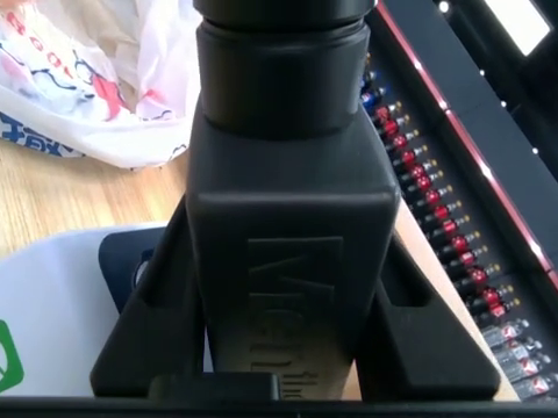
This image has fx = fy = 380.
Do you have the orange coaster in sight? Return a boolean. False
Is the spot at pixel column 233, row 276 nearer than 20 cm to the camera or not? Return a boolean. True
